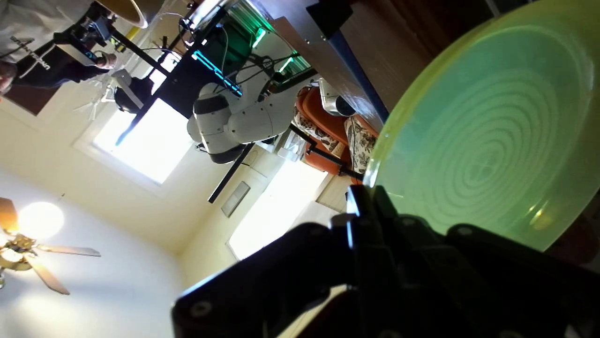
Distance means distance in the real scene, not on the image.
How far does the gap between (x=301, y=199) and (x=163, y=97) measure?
1640 millimetres

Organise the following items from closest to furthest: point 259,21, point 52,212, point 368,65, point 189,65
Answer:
1. point 368,65
2. point 259,21
3. point 189,65
4. point 52,212

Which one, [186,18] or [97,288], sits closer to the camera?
[186,18]

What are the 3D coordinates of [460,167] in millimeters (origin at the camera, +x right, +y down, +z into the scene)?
(92, -2, 199)

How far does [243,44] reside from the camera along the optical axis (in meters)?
1.431

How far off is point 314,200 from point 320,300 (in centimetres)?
260.0

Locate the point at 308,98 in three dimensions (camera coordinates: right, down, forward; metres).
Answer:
(0.040, -0.451, 2.170)

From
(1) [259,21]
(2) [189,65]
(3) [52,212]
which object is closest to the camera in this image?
(1) [259,21]

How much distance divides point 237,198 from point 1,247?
210.3 centimetres

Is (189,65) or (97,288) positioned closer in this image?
(189,65)

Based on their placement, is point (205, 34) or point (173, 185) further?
point (173, 185)

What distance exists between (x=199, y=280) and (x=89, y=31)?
2818 mm

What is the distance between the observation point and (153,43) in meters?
2.893

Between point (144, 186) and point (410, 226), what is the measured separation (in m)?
3.895

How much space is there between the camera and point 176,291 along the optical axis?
3.058m

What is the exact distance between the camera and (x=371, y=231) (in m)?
0.122

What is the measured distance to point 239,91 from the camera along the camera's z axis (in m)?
1.275

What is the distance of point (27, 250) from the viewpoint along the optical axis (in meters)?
1.883

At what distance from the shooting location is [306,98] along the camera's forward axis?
2175mm

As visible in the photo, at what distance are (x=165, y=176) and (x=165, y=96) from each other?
8.123 ft

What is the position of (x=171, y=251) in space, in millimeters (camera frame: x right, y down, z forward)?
(-1469, 912, 3870)

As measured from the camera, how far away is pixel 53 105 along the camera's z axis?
3.166 m

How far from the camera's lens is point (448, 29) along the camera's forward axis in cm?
33.1
